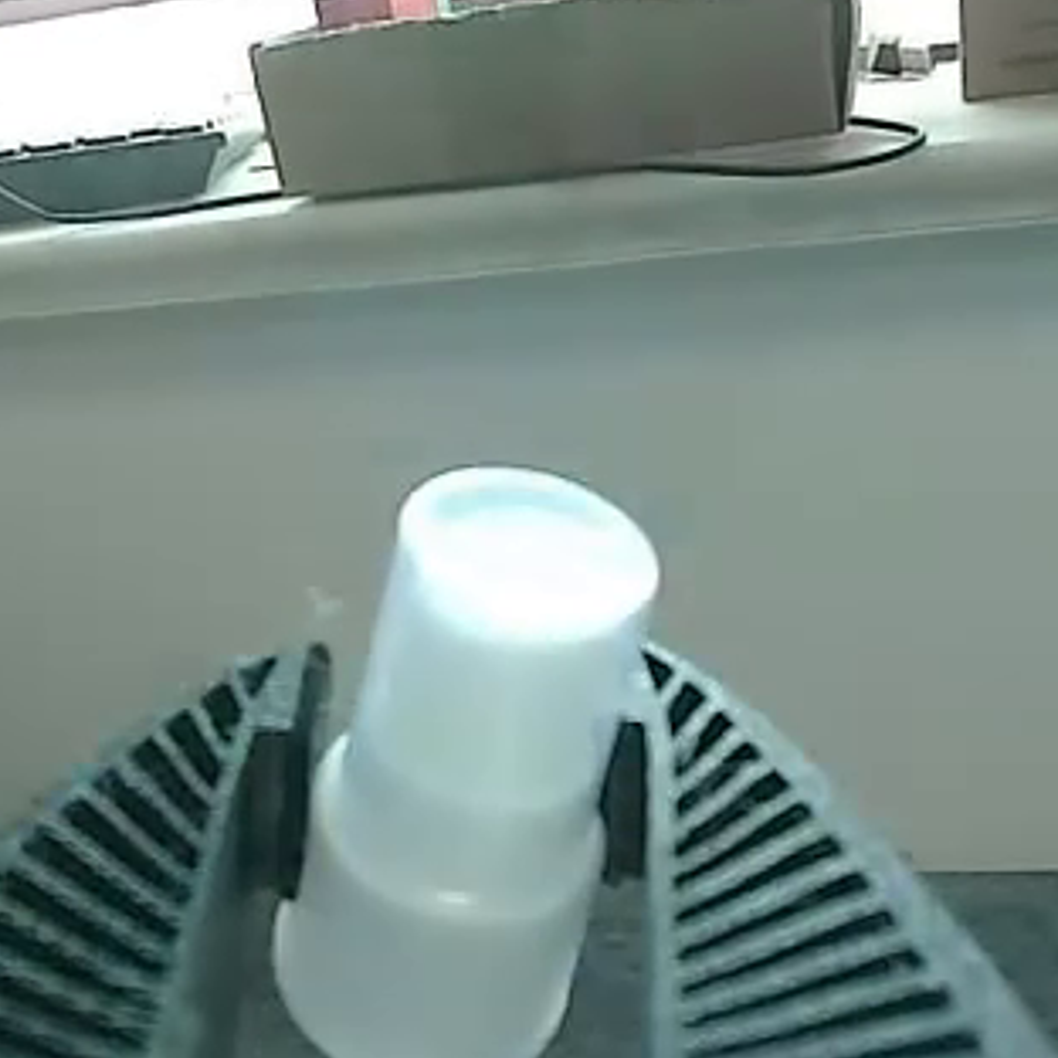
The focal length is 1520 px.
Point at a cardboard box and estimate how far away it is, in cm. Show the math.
Pixel: (713, 45)
Opposite edges: (266, 123), (854, 25)
Size in the image = sqrt((854 - 266)^2 + (123 - 25)^2) = 596 px
Real size ≈ 18.4 cm
Depth = focal length * real size / size in the image = 1520 * 18.4 / 596 = 46.9 cm
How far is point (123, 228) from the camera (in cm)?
47.9
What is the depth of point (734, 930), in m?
0.095
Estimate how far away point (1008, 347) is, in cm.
48.1
